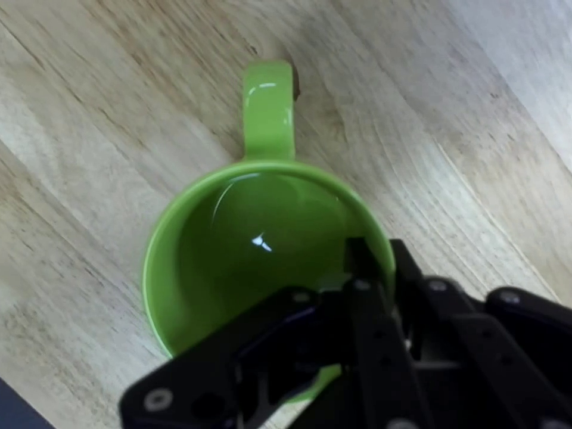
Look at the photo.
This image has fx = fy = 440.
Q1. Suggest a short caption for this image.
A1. Gripper reaching a green mug

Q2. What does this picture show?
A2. A black robotic gripper is at the rim of a green mug on a light wood-grain surface, seen from above.

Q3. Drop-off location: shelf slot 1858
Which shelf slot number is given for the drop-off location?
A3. The drop-off location is shelf slot 1858.

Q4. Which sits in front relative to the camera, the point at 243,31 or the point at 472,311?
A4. the point at 472,311

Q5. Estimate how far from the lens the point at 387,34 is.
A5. about 25.3cm

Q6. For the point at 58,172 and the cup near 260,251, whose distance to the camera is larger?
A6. the point at 58,172

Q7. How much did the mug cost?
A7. The photo can't tell me what it cost.

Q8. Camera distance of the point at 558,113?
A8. about 25.8cm

